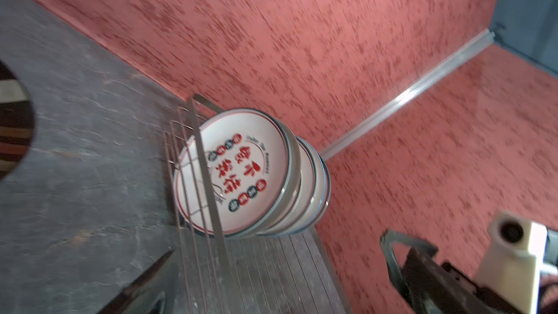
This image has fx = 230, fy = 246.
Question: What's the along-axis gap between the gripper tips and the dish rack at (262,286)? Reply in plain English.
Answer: 0.211m.

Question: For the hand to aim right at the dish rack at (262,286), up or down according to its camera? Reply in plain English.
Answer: Looks like down.

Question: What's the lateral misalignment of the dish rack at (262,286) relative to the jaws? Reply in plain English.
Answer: Just about 0.055m to the left.

